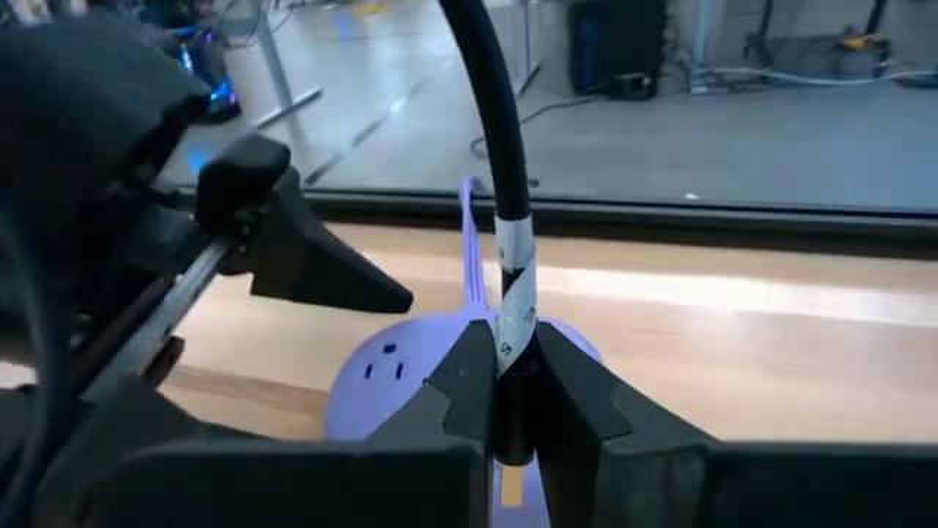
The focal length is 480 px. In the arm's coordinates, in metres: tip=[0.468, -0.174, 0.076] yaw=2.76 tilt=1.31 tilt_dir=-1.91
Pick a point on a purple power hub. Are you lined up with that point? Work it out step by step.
Purple power hub: at (386, 371)
Going straight down, the gripper lands at: (512, 342)
Offset right in the image ≈ -0.051 m
Offset up in the image ≈ 0.046 m, after correcting for the viewing angle (in raw pixels, the point is below the landing spot)
Image right, in the arm's axes = (cos(yaw), sin(yaw)) = (cos(2.76), sin(2.76)) = (-0.928, 0.372)
Image up, in the arm's axes = (-sin(yaw), cos(yaw)) = (-0.372, -0.928)
Move = offset right × image right + offset up × image up = -0.051 × (-0.928, 0.372) + 0.046 × (-0.372, -0.928) = (0.030, -0.062) m
New position = tip + move = (0.468, -0.174) + (0.030, -0.062) = (0.498, -0.236) m
Length of the move = √(0.030² + (-0.062)²) = 0.069 m
Lined up (within 0.02 m)? 0.069 ≥ 0.02, so no
